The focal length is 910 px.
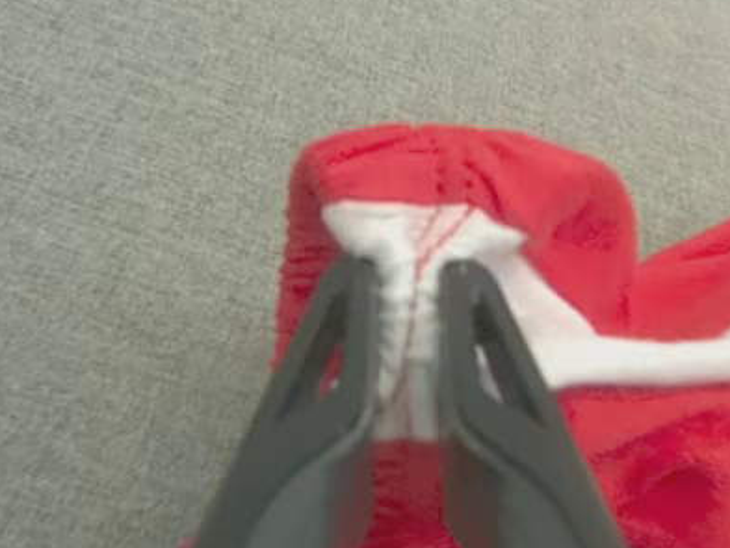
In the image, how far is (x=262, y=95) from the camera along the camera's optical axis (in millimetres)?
196

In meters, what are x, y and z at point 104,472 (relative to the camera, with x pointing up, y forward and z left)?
(-0.030, 0.137, 0.039)

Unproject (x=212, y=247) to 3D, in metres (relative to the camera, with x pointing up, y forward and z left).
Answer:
(0.005, 0.168, 0.028)

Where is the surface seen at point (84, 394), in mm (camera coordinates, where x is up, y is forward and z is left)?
(-19, 144, 44)

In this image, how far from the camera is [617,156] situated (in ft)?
0.73

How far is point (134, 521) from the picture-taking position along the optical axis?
13.5 centimetres

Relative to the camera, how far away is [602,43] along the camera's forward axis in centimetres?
26.0

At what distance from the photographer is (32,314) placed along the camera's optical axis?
14.9cm

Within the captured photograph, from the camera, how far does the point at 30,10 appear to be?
7.47 inches

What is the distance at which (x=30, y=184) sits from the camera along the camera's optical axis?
0.16 m

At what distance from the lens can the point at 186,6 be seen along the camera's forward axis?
20.6cm

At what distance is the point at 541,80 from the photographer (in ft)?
0.77
